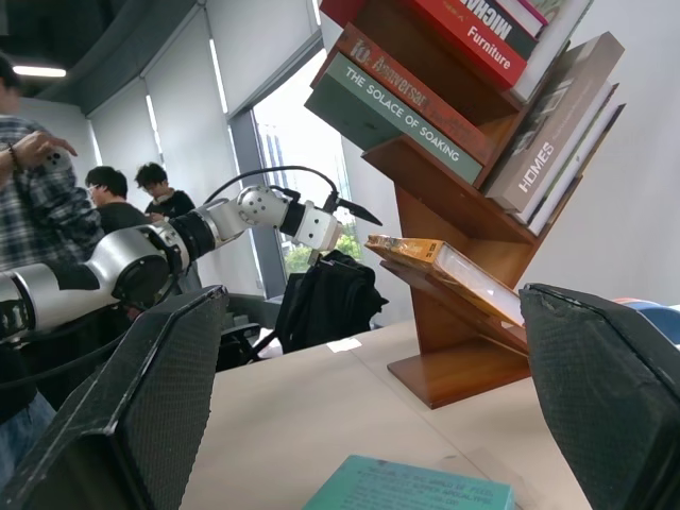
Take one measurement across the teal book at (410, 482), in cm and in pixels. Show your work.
Physical size ≈ 14.2 cm
Opposite edges: (325, 482), (496, 482)
Size in pixels = 496 − 325 = 171 px
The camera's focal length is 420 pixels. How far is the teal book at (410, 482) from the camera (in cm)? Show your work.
Depth = focal length × physical size / size in pixels = 420 × 14.2 / 171 = 34.9 cm
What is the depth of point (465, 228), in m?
0.631
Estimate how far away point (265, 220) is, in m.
0.552
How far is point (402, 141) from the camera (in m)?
0.465
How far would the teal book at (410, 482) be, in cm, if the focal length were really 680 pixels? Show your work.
Depth = focal length × physical size / size in pixels = 680 × 14.2 / 171 = 56.5 cm
